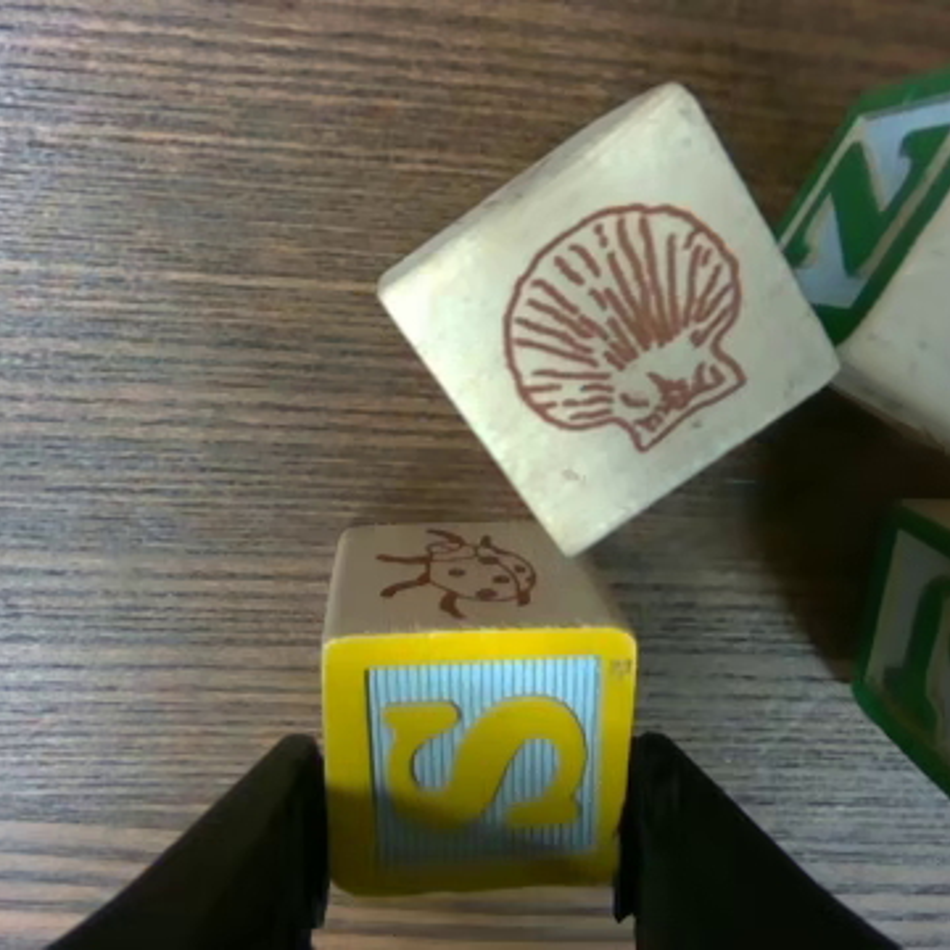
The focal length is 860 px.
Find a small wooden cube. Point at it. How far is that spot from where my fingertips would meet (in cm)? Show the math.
Where the fingertips would meet: pixel (476, 780), depth ≈ 9.5 cm
Small wooden cube: pixel (476, 642), depth ≈ 7.9 cm
Ahead = object depth - fingertip depth = 7.9 - 9.5 = -1.6 cm
Right of the fingertips ≈ 0.0 cm
Down from the fingertips ≈ -1.8 cm
Total distance = √(ahead² + right² + down²) = √((-1.6)² + 0.0² + (-1.8)²) = 2.4 cm
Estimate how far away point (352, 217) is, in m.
0.097
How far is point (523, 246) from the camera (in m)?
0.070
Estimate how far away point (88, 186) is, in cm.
9.3
